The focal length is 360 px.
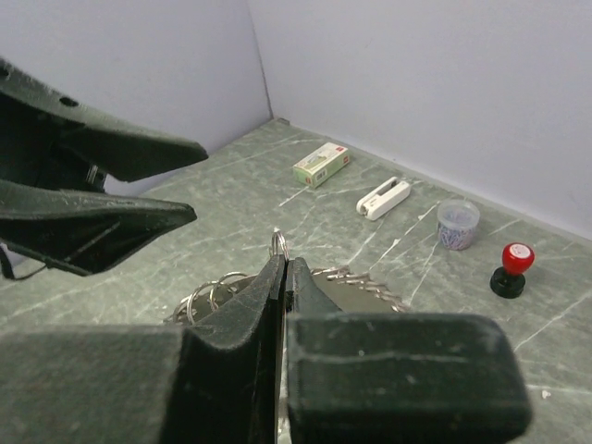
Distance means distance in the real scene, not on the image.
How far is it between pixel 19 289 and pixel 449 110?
2.625 ft

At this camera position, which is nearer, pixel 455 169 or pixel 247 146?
pixel 455 169

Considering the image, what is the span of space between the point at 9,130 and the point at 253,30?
0.757 m

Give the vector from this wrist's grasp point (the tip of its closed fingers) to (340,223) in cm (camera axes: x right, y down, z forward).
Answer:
(7.0, -1.0, 49.0)

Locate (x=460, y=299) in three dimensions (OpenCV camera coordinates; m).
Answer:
(0.217, 0.110, 0.499)

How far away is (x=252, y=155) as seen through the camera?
0.843 metres

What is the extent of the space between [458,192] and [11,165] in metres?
0.641

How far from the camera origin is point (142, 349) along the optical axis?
0.032m

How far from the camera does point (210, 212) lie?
0.710 m

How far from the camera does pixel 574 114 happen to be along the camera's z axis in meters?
0.481

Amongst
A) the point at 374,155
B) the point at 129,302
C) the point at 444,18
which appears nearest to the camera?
the point at 444,18

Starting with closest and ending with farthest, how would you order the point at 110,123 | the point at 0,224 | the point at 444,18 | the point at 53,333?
1. the point at 53,333
2. the point at 0,224
3. the point at 110,123
4. the point at 444,18

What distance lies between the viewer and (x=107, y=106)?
69.2 centimetres

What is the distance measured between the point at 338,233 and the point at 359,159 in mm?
222

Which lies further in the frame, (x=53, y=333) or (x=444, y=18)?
(x=444, y=18)

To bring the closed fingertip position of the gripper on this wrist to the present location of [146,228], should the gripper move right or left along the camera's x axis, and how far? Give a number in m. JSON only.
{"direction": "left", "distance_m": 0.088}

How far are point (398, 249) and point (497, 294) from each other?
15.2cm

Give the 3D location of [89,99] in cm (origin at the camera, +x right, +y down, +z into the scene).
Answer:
(-39.4, -22.1, 66.4)

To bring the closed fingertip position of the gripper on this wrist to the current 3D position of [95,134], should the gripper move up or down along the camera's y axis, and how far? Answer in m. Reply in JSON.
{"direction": "up", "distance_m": 0.067}

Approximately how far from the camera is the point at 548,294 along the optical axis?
1.595 feet

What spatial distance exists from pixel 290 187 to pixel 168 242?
256 millimetres

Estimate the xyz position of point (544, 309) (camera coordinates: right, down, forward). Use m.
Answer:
(0.316, 0.118, 0.471)

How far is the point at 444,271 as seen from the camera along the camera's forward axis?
1.760 ft

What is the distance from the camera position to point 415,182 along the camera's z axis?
0.693 meters

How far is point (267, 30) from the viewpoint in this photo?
0.816 m

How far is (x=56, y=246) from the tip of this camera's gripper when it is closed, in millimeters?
144

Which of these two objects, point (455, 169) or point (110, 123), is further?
point (455, 169)
